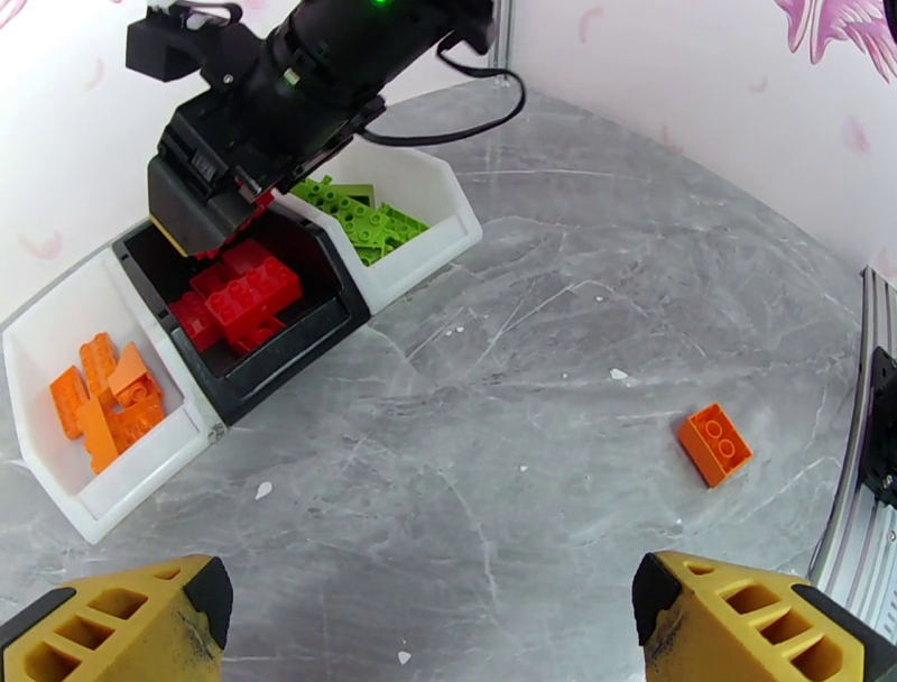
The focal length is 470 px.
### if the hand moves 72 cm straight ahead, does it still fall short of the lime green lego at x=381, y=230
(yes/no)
No.

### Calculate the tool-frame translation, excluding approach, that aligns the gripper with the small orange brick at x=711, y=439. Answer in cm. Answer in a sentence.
To center the small orange brick at x=711, y=439 on the tool axis, the gripper moves 17.6 cm right and 8.2 cm down.

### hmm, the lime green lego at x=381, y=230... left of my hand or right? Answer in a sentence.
Relative to my fingers, the lime green lego at x=381, y=230 is on my left.

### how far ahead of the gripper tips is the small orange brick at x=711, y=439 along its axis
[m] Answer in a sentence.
The small orange brick at x=711, y=439 lies ahead of the gripper tips, along the gripper axis, by 0.145 m.

